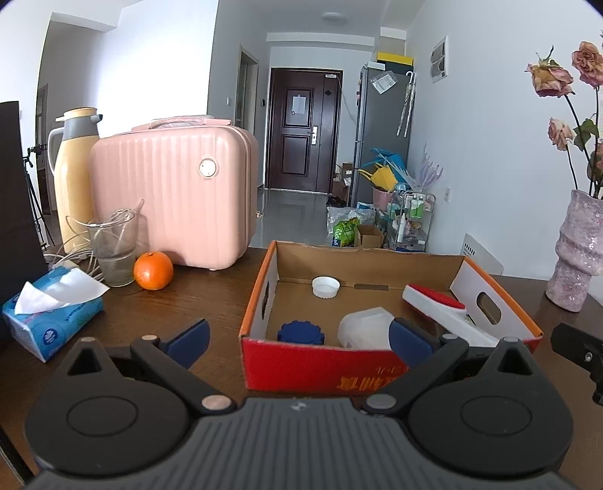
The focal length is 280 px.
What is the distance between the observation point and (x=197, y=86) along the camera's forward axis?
87.22 inches

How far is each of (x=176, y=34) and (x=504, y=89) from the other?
2.823m

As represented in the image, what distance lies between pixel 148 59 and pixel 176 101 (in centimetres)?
67.3

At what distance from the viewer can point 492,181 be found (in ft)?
3.566

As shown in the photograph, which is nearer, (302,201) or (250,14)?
(250,14)

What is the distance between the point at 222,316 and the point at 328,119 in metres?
4.464

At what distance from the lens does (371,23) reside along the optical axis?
2.720m

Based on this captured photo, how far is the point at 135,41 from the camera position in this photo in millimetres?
2016

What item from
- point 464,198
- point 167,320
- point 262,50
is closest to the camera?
point 167,320

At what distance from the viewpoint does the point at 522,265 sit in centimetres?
82.9

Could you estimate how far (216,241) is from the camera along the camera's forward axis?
42.6 centimetres

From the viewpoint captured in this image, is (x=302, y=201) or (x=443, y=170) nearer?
(x=443, y=170)

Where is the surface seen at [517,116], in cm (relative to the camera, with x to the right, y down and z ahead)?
(92.1, -57.1, 82.2)

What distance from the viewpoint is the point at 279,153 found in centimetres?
451.1

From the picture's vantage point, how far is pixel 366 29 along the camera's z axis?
2986mm

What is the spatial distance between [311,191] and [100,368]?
4.757 meters

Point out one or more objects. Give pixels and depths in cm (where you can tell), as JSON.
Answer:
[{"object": "translucent white container", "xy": [363, 326], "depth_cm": 28.8}, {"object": "thermos", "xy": [73, 170], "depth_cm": 40.8}, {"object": "white cap", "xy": [325, 286], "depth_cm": 41.8}, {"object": "tissue pack", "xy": [48, 320]}, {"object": "pink case", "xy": [173, 196], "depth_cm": 40.1}, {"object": "blue ridged lid", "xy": [302, 332], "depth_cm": 31.1}]

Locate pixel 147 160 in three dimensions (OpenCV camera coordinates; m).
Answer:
(-0.237, -0.142, 0.377)
